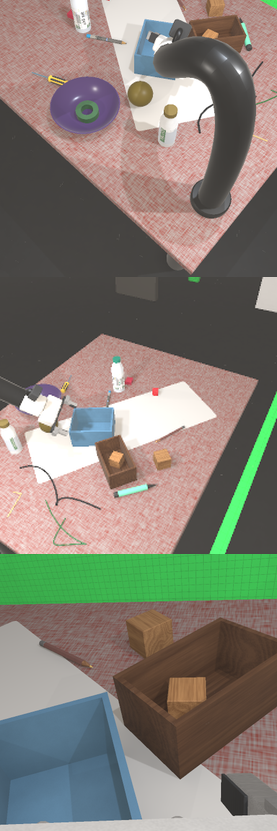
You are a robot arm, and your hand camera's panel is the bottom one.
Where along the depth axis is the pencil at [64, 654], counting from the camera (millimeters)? 430 mm
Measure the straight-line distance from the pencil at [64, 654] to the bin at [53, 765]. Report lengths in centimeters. 19.7 cm
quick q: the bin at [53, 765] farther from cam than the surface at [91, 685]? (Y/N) N
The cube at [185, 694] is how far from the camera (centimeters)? 28.4 cm
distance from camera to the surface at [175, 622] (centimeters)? 47.0 cm
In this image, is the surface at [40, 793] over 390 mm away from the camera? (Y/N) N
